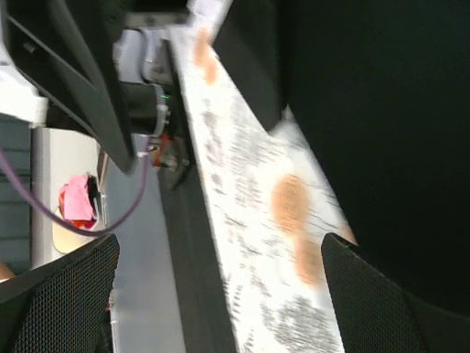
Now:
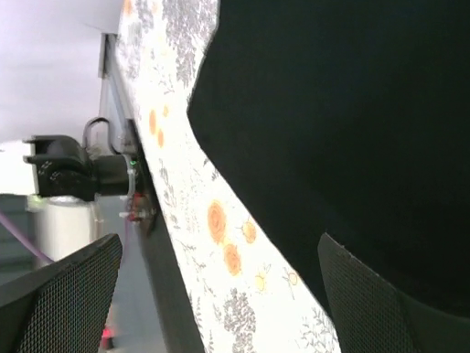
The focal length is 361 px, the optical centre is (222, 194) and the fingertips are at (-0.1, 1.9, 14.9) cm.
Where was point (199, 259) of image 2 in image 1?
[249, 241]
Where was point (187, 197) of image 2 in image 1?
[243, 159]
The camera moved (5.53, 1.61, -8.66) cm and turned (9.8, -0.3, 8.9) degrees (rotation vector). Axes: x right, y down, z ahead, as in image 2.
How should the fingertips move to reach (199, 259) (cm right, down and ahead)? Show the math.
Match in image 1: (249, 241)
Lens distortion: small
Corrected for the turn = (249, 241) rotated by (-9.8, 0.3, -8.9) degrees = (264, 300)
Parallax in x = 264 - 199 = 65 px
Pixels from centre = 264 - 222 = 42 px
Depth = (focal length * move right - pixels from centre * move ahead) / parallax = (361 * 5.53 - 42 * (-8.66)) / 65 = (1996.33 - (-363.72)) / 65 = 2360.05 / 65 = 36.3 cm
Right of the camera = (x - centre x) * depth / focal length = (199 - 222) * 36.3 / 361 = -2.3 cm
Down from the camera = (y - centre y) * depth / focal length = (259 - 194) * 36.3 / 361 = 6.5 cm
Offset = (right, down, depth) - fingertips = (-2.3, 6.5, 36.3) - (-0.1, 1.9, 14.9) = (-2.2, 4.6, 21.4) cm
Would the fingertips close on that exact spot? no
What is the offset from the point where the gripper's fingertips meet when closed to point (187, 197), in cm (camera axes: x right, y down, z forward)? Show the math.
Match in image 1: (243, 159)
Lens distortion: small
Corrected for the turn = (243, 159) rotated by (-9.8, 0.3, -8.9) degrees = (244, 218)
Parallax in x = 244 - 187 = 57 px
Pixels from centre = 244 - 222 = 22 px
Depth = (focal length * move right - pixels from centre * move ahead) / parallax = (361 * 5.53 - 22 * (-8.66)) / 57 = (1996.33 - (-190.52)) / 57 = 2186.85 / 57 = 38.4 cm
Right of the camera = (x - centre x) * depth / focal length = (187 - 222) * 38.4 / 361 = -3.7 cm
Down from the camera = (y - centre y) * depth / focal length = (197 - 194) * 38.4 / 361 = 0.3 cm
Offset = (right, down, depth) - fingertips = (-3.7, 0.3, 38.4) - (-0.1, 1.9, 14.9) = (-3.6, -1.6, 23.5) cm
Would the fingertips close on that exact spot? no
